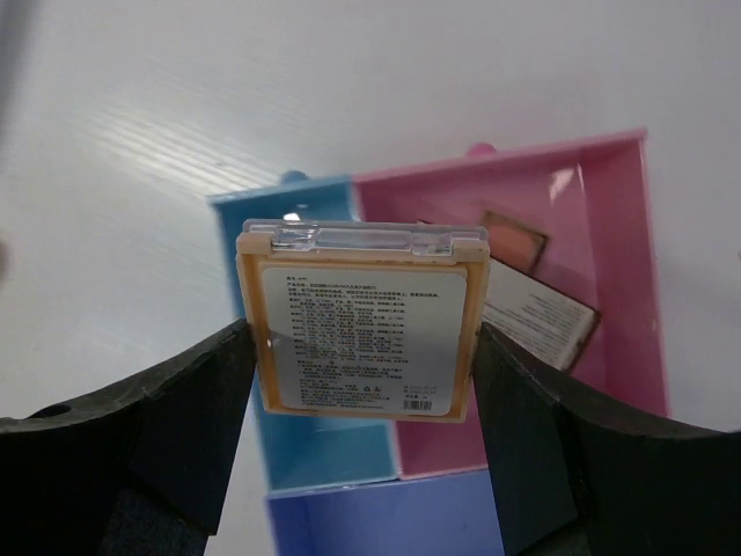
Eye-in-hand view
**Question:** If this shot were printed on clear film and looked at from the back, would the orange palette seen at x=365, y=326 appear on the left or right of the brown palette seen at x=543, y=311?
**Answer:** right

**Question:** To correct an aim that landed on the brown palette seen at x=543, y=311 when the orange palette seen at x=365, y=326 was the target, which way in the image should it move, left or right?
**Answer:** left

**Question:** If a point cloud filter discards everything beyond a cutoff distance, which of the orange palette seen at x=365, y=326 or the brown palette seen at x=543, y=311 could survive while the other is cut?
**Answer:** the orange palette

